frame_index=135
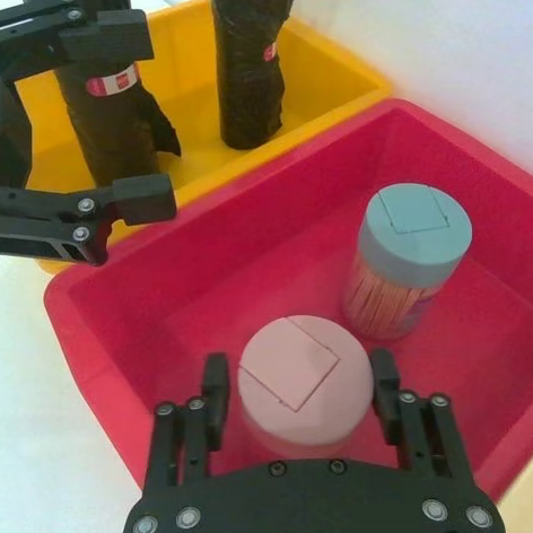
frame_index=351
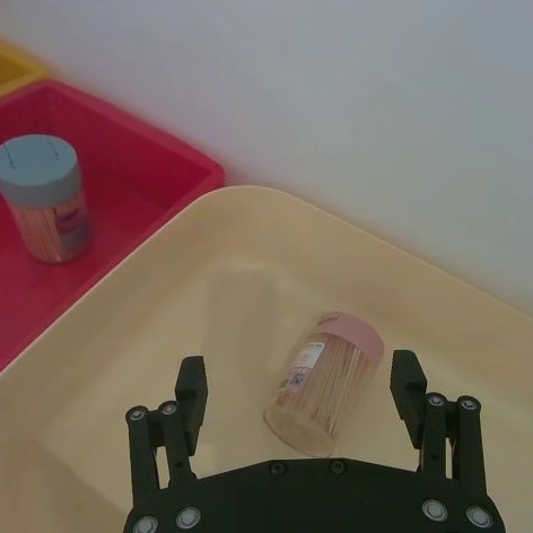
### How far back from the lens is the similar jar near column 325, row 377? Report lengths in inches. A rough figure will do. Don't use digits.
Ten inches

